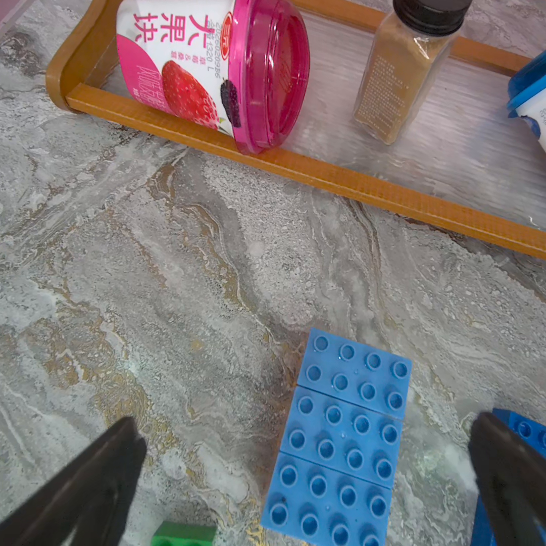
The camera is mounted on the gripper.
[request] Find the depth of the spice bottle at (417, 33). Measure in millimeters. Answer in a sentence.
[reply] Seen from the camera, the spice bottle at (417, 33) lies at a depth of 197 mm.
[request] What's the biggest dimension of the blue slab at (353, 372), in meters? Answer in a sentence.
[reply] A ruler laid along the blue slab at (353, 372) would read about 0.063 m.
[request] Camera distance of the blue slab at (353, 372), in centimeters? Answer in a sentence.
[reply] The range from the camera to the blue slab at (353, 372) is 19.6 cm.
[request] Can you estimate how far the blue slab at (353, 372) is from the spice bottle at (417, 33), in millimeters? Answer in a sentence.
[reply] The Euclidean distance from the spice bottle at (417, 33) to the blue slab at (353, 372) measures 187 mm.
